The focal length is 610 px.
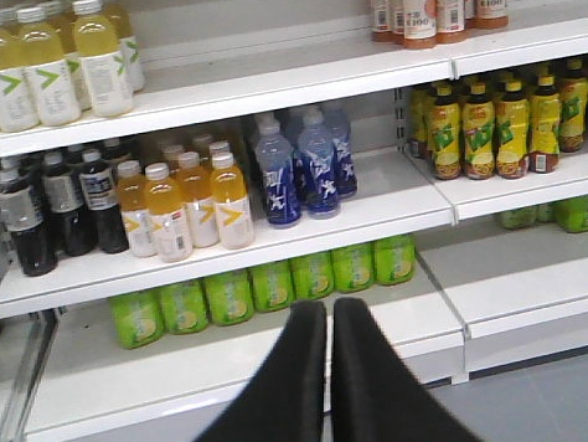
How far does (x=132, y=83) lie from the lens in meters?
1.133

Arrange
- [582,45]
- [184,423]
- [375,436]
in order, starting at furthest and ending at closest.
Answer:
[184,423] → [582,45] → [375,436]

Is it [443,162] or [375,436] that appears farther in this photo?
[443,162]

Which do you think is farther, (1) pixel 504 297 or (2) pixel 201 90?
(1) pixel 504 297

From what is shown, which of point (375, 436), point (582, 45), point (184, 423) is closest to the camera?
point (375, 436)

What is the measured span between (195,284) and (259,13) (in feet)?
1.967

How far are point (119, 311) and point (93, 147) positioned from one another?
36.0cm

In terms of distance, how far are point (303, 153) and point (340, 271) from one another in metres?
0.332

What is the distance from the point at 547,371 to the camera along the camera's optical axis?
1.372 metres

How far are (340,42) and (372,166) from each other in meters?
0.300

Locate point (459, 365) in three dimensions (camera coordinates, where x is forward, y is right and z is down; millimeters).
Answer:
(1337, 359, 314)

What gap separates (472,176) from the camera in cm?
132.1

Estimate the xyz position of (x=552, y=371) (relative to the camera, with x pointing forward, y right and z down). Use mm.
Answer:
(1369, 576, 336)

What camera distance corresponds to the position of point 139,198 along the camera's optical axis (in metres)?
1.164

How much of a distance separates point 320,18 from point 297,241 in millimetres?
499

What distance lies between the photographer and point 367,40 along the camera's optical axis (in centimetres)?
130.4

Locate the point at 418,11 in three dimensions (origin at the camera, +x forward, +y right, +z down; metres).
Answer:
(1.162, 0.240, -0.404)

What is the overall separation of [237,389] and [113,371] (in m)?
0.284

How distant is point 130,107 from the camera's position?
1074 millimetres

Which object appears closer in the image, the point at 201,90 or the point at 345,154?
the point at 201,90

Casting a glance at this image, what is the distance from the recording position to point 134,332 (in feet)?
4.515

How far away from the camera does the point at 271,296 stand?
1.405m

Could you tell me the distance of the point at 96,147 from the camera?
123.6cm
